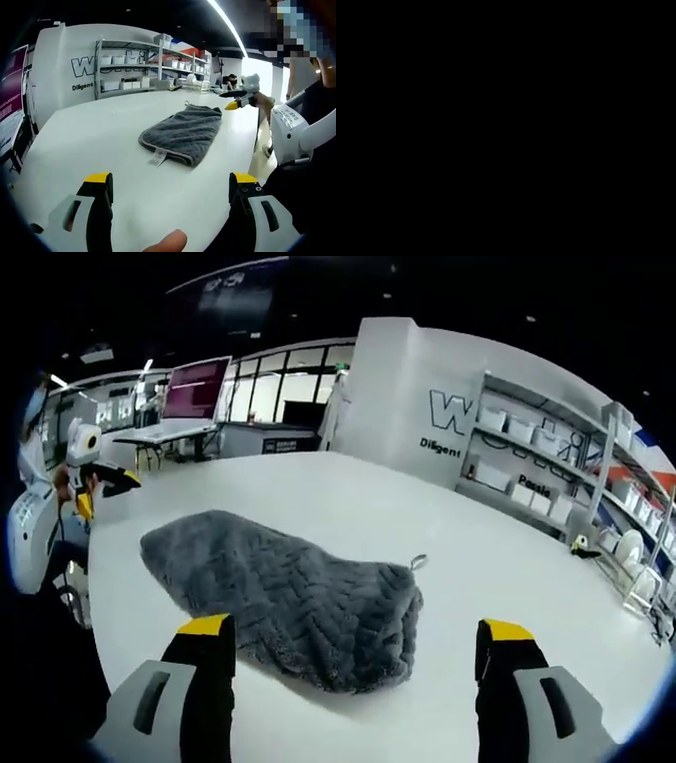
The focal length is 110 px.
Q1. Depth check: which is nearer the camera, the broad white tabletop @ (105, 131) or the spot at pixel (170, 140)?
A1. the spot at pixel (170, 140)

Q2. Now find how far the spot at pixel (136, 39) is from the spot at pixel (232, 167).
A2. 3514 mm

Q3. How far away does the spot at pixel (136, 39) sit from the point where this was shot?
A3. 2366 mm

